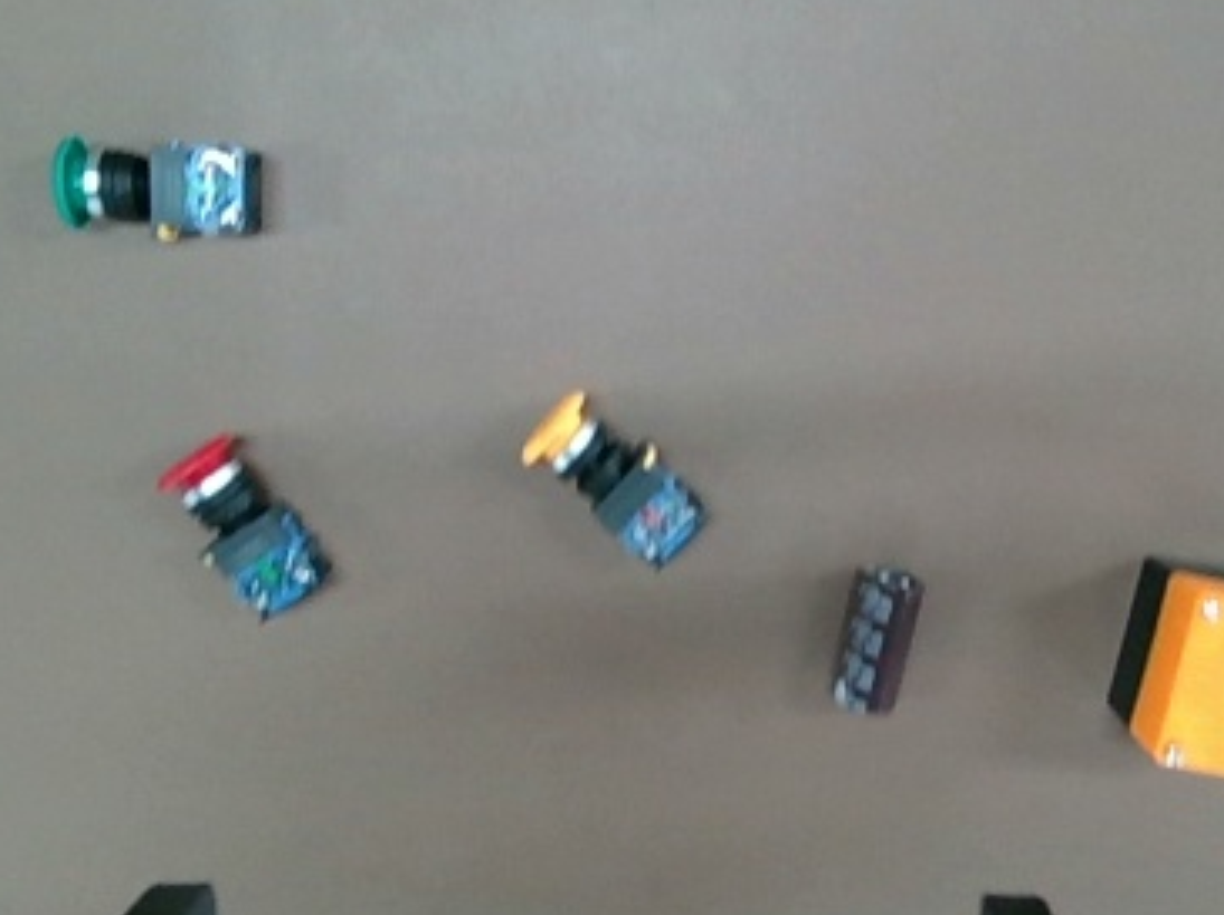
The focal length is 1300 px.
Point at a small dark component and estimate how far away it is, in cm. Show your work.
Location: (883, 598)
Opposite edges: (859, 712), (891, 568)
Size in the image = √((891 - 859)² + (712 - 568)²) = 148 px
True size ≈ 6.7 cm
Depth = focal length × true size / size in the image = 1300 × 6.7 / 148 = 58.9 cm
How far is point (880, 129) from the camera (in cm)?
56.1
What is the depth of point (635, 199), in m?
0.564
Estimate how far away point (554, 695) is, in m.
0.605
